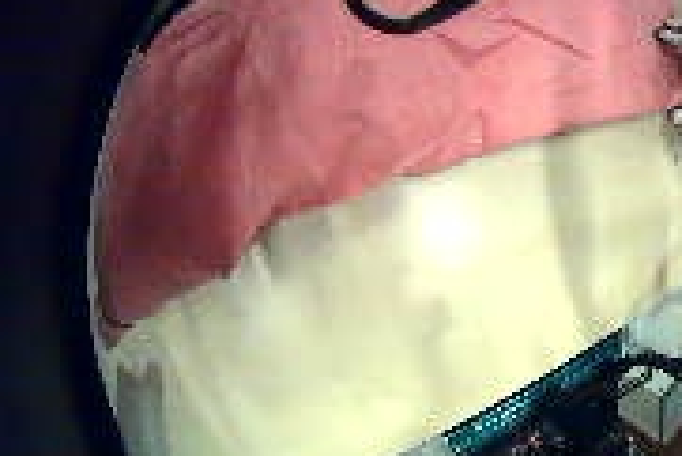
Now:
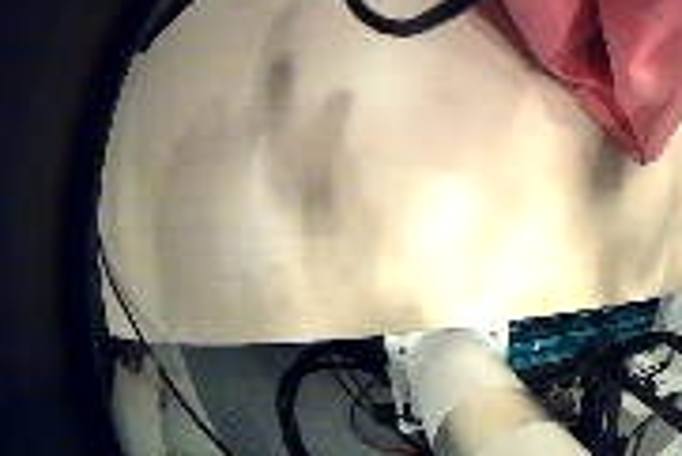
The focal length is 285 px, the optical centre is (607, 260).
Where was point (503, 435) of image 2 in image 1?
out of view
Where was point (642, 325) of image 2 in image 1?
[606, 351]
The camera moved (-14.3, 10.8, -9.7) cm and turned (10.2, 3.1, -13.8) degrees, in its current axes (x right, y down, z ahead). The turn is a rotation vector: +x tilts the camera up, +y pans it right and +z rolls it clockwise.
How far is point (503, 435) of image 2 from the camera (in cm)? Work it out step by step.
Same point in image 1: out of view, so can't triangulate
Estimated depth ≈ 14.9 cm
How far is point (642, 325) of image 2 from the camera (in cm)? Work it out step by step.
Same point in image 1: (606, 351)
Lens distortion: small
Without the rotation = (606, 351) rotated by (-10.2, -3.1, 13.8) degrees = (560, 406)
Parallax in x = 560 − 642 = -82 px
Pixels from centre = 560 − 607 = -47 px
Depth = (focal length × move right − pixels from centre × move ahead) / parallax = (285 × (-14.3) − (-47) × (-9.7)) / (-82) = (-4075.5 − 455.9) / (-82) = -4531.4 / (-82) = 55.3 cm
